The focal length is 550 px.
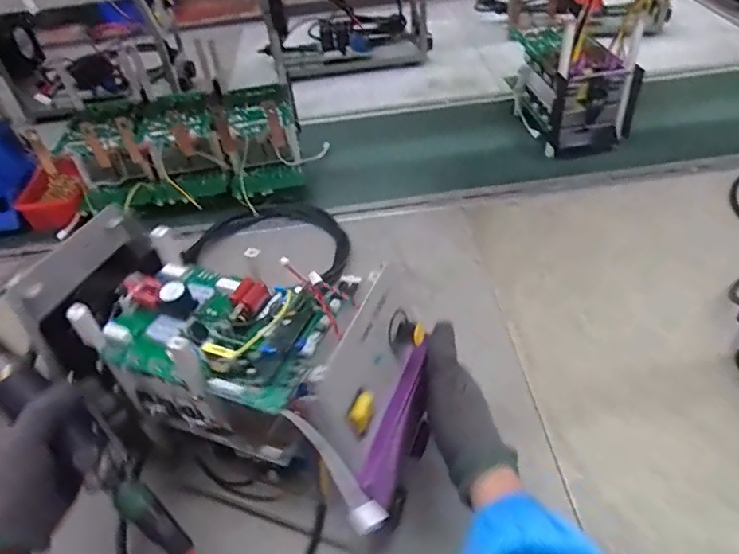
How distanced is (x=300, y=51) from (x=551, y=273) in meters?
0.903

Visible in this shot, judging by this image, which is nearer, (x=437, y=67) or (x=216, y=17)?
(x=437, y=67)

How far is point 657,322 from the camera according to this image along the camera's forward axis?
64.6 centimetres

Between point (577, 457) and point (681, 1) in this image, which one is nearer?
point (577, 457)

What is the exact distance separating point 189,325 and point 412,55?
1.008 metres

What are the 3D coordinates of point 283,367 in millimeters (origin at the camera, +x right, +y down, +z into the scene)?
(-65, 69, 419)

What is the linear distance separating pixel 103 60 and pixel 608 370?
4.153 ft

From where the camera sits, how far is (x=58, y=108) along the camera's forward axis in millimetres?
1246

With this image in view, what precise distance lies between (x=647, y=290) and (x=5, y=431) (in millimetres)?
676

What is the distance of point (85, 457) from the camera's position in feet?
1.426

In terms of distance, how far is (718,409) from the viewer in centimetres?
56.7

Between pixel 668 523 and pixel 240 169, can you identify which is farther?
pixel 240 169

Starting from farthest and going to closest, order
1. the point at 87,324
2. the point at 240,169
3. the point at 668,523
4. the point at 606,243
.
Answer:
the point at 240,169 > the point at 606,243 > the point at 668,523 > the point at 87,324

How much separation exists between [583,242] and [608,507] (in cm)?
36.1

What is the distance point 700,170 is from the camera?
854 millimetres

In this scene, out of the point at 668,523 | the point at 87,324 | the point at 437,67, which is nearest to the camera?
the point at 87,324

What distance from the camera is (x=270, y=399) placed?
0.408 m

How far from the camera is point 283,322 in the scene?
1.365 feet

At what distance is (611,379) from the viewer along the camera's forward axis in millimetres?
609

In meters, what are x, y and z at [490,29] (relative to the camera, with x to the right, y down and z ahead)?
(0.321, -0.654, 1.450)

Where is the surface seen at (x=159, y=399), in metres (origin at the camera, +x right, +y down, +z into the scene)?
(-0.187, 0.110, 0.491)

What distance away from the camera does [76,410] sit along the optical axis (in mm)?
437

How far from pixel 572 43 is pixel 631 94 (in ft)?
0.443
